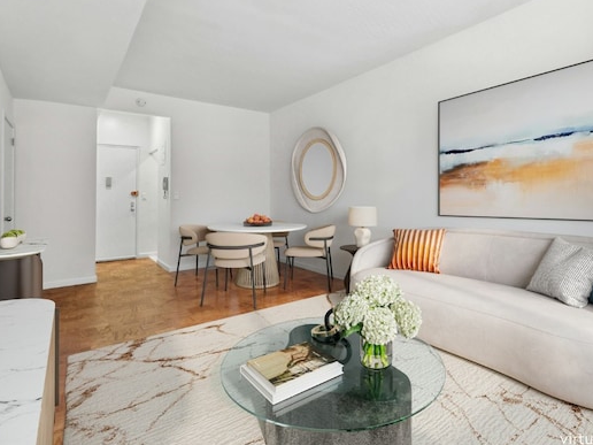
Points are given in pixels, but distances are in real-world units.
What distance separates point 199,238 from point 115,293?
1.15m

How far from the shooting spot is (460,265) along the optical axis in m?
2.90

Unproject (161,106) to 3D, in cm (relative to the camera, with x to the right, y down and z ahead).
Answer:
(-195, -170, 517)

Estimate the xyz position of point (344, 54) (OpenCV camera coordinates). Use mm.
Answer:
(519, -1799, 3649)

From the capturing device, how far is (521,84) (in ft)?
8.81

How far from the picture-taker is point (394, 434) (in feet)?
4.30

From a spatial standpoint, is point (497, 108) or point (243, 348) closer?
point (243, 348)

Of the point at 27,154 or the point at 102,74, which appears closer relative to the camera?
the point at 102,74

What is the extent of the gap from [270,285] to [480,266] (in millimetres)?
2471

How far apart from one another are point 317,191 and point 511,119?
2.75 m

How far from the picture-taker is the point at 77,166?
4.62 meters

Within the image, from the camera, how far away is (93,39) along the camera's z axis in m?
2.73

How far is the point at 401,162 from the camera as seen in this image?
3.75 m

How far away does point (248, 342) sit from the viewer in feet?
5.91

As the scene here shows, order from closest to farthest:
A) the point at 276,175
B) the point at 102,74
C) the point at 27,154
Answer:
the point at 102,74 < the point at 27,154 < the point at 276,175

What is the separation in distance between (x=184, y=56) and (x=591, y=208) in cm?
397

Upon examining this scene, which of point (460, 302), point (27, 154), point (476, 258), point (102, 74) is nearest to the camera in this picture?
point (460, 302)

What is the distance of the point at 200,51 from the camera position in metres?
3.63

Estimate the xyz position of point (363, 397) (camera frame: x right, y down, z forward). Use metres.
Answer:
(0.25, 0.63, 1.26)

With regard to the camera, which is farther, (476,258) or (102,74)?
(102,74)

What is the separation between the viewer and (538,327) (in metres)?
1.84

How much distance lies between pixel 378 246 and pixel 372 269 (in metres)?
0.28

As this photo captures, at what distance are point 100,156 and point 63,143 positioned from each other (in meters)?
1.79
